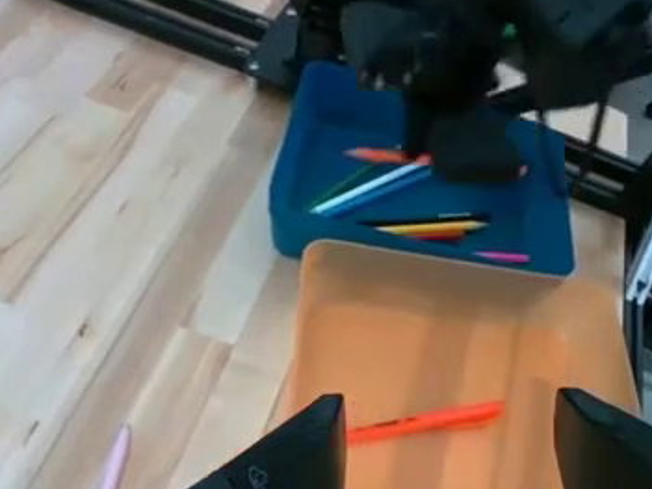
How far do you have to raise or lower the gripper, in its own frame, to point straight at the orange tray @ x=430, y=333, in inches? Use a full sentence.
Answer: In the tool frame, the vertical correction needed to align with the orange tray @ x=430, y=333 is 5.3 in down.
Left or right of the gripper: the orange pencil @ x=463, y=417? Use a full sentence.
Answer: Measured against the claw, the orange pencil @ x=463, y=417 lies right.
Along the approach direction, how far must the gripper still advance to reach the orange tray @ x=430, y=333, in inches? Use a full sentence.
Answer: Depth-wise, along the approach, the orange tray @ x=430, y=333 lies in front of the fingers by 14.6 in.
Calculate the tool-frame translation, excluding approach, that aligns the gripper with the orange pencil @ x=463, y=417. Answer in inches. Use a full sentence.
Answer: Aligning the claw with the orange pencil @ x=463, y=417 in the gripper frame takes 1.7 in right and 7.0 in down.
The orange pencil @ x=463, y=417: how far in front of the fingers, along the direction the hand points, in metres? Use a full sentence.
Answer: Measured along the approach axis, the fingertips are short of the orange pencil @ x=463, y=417 by 0.312 m.
